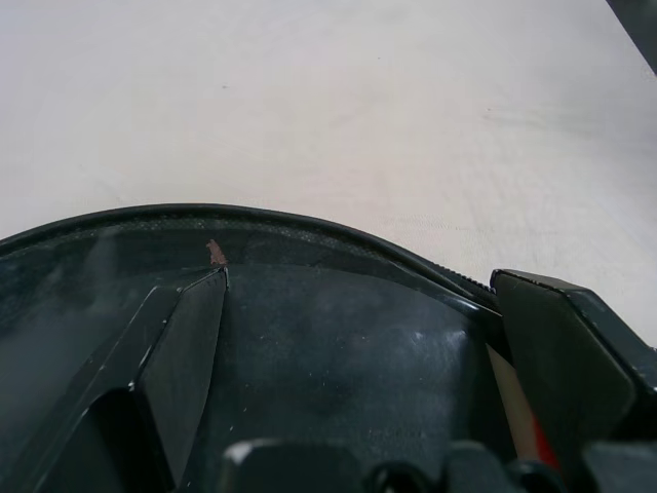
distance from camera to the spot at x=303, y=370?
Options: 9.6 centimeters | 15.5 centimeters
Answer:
9.6 centimeters
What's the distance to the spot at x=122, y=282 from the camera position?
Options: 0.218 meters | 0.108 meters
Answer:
0.108 meters
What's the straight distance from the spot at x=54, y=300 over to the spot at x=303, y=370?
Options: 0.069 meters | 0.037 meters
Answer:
0.069 meters
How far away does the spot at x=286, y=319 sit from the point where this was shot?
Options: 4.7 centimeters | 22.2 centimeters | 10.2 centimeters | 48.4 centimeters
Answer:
10.2 centimeters
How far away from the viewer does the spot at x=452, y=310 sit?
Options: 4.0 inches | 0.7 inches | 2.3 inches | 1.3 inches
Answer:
4.0 inches
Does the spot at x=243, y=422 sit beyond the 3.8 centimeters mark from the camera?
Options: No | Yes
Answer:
Yes
